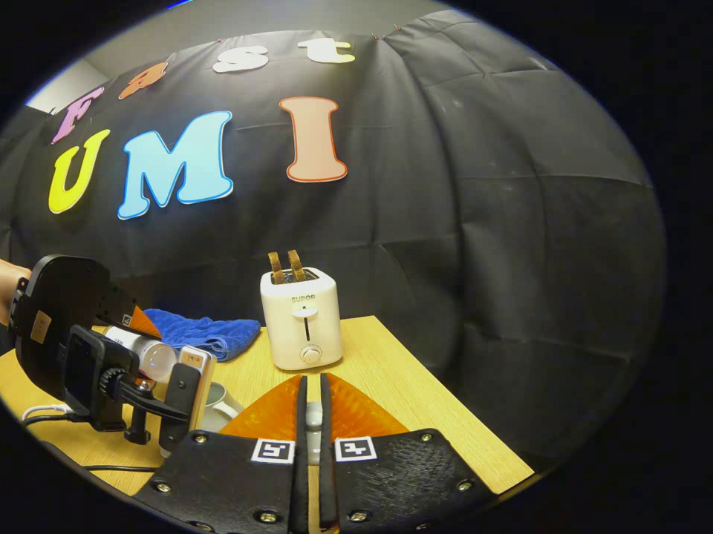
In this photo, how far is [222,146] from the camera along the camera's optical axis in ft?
1.490

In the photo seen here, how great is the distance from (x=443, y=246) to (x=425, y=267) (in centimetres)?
7.5

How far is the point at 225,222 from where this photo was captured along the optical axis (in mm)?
490

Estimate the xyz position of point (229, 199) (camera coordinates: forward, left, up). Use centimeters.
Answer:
(48.5, 29.4, 18.7)

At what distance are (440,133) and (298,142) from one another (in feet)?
1.238

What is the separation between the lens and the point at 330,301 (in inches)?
14.07

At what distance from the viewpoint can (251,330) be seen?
1.532 feet

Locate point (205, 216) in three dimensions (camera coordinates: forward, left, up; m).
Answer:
(0.469, 0.354, 0.141)

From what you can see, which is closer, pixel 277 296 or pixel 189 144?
pixel 277 296

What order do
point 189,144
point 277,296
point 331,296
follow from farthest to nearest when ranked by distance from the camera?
point 189,144, point 331,296, point 277,296

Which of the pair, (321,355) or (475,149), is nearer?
(321,355)

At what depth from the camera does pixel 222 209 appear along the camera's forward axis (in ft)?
1.580

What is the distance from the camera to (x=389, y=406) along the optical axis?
0.249m

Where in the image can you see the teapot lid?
(313, 419)

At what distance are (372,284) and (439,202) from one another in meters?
0.299

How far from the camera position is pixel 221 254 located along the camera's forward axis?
1.635 feet

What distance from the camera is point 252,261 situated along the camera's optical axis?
528 mm

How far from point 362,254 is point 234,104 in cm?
61.2
